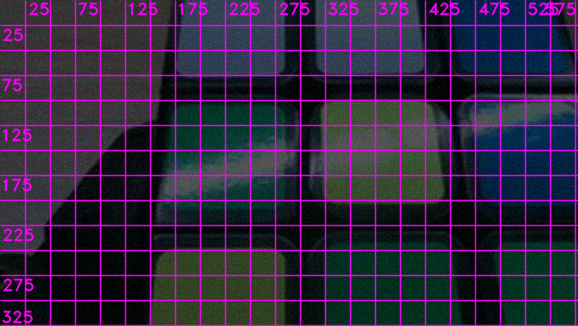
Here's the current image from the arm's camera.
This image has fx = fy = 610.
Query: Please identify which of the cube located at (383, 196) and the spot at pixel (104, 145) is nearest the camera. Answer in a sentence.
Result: That would be the cube located at (383, 196).
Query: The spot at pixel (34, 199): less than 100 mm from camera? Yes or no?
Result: No.
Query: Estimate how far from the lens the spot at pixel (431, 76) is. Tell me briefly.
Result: 86 mm.
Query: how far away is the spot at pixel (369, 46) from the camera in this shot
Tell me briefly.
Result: Somewhere near 88 mm.
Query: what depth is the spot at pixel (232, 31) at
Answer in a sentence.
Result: The camera is 90 mm from the spot at pixel (232, 31).
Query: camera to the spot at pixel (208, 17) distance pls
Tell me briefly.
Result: 91 mm or so.
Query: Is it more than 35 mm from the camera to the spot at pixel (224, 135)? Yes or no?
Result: Yes.
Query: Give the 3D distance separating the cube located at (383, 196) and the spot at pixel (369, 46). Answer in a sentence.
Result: I'd say 24 mm.
